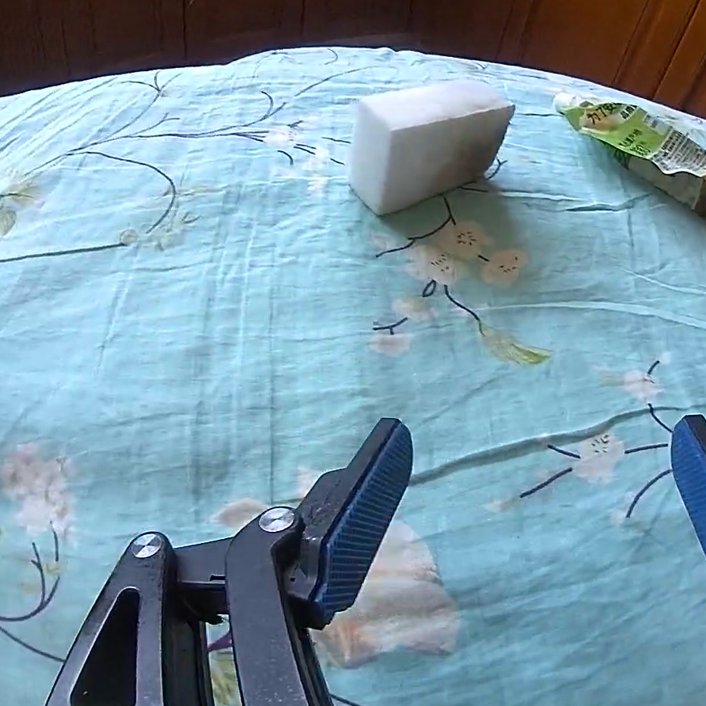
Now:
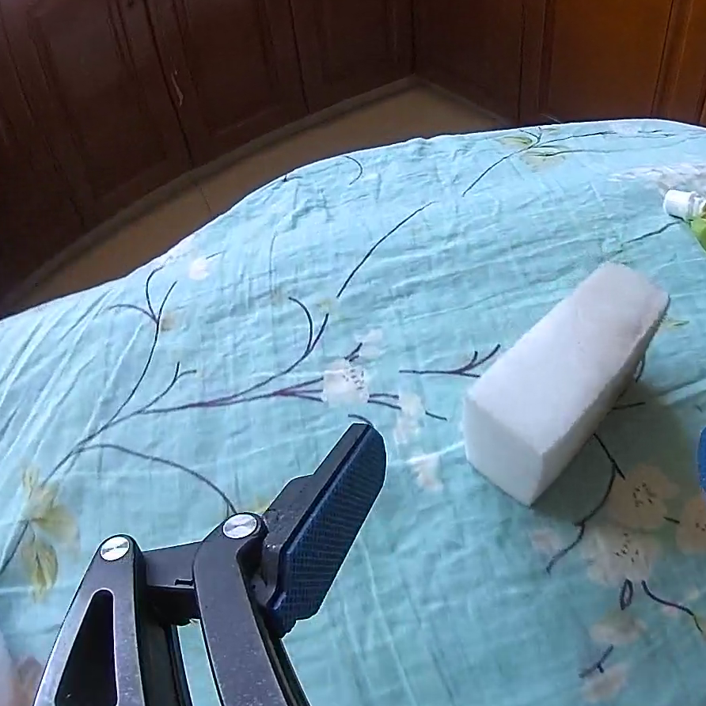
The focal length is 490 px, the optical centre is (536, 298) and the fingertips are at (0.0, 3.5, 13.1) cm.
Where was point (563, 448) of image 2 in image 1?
[408, 142]
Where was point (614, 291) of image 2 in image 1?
[476, 90]
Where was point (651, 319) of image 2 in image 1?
[495, 107]
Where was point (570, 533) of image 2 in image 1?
[402, 241]
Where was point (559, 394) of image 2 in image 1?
[413, 114]
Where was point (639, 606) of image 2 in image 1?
[437, 300]
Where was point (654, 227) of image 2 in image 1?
[539, 111]
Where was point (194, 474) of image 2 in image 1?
[153, 168]
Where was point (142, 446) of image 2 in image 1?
[120, 154]
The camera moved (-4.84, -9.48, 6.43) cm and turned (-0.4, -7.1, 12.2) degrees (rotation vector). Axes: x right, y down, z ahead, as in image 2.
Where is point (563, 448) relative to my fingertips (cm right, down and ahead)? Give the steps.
In image 1: (408, 142)
Lens distortion: small
With the camera's turn undone = (408, 142) rotated by (0.4, 7.1, -12.2) degrees = (441, 166)
Shift in y = 166 - 448 = -282 px
Pixels from centre = 166 - 298 = -132 px
Depth = (focal length × move down - pixels from centre × move ahead) / shift = (490 × (-9.48) - (-132) × 6.43) / (-282) = (-4645.2 - (-848.76)) / (-282) = -3796.44 / (-282) = 13.5 cm
Right of the camera ≈ 0.8 cm
Down from the camera ≈ 4.3 cm
From the fingertips = (right, down, depth) - fingertips = (0.8, 4.3, 13.5) - (0.0, 3.5, 13.1) = (0.8, 0.8, 0.4) cm
Between the fingers? yes
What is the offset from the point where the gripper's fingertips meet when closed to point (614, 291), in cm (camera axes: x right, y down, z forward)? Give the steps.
In image 1: (476, 90)
Lens distortion: too large to triangulate
Depth ≈ 16.0 cm
Right of the camera = (x - centre x) × depth / focal length = (614 - 536) × 16.0 / 490 = 2.5 cm
Down from the camera = (y - centre y) × depth / focal length = (291 - 298) × 16.0 / 490 = -0.2 cm
From the fingertips = (right, down, depth) - fingertips = (2.5, -0.2, 16.0) - (0.0, 3.5, 13.1) = (2.5, -3.7, 2.9) cm
Between the fingers? no
